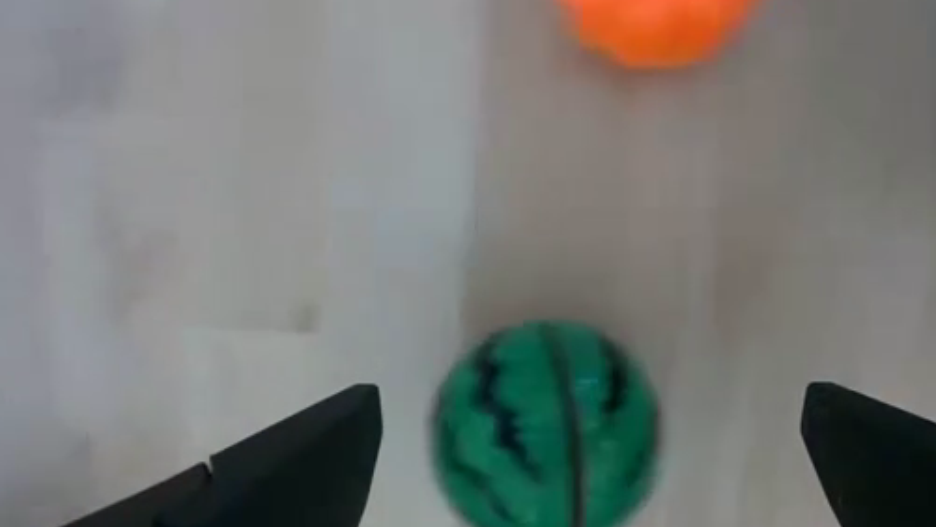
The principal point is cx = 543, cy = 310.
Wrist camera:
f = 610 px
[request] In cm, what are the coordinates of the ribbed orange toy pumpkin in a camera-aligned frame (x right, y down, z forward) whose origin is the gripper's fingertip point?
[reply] (1.6, -8.7, 3.0)
